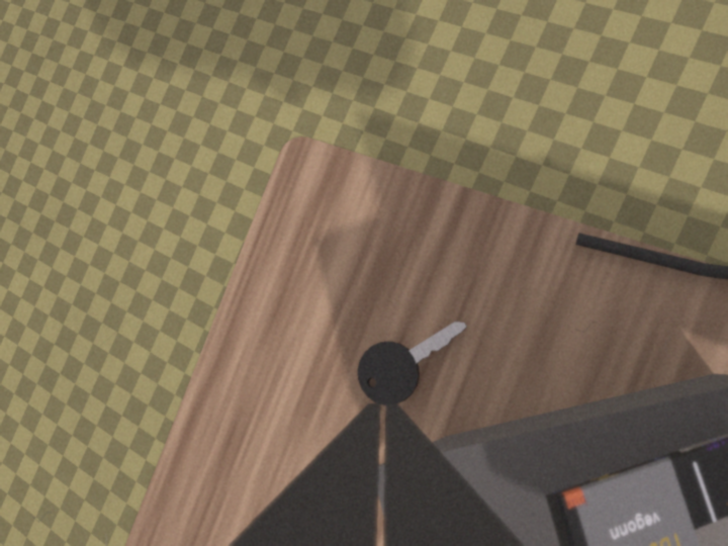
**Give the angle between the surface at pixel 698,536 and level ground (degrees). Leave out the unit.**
42

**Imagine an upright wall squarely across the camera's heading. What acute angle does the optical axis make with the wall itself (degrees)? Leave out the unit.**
22

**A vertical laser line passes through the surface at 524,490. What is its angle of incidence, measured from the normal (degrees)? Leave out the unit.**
0

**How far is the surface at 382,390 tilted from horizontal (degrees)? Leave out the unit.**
0

